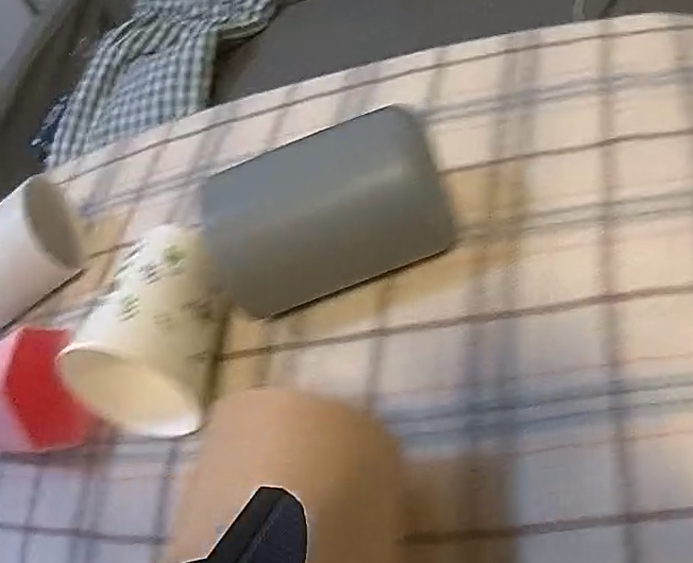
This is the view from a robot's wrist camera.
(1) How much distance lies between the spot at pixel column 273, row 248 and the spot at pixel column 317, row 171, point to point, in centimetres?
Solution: Around 3.6 centimetres.
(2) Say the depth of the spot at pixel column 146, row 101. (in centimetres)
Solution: Its depth is about 86.4 centimetres.
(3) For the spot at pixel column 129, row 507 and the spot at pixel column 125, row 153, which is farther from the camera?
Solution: That would be the spot at pixel column 125, row 153.
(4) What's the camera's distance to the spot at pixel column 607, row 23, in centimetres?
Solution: 35.8 centimetres, roughly.
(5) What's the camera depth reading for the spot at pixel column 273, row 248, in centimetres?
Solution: Estimated at 27.6 centimetres.
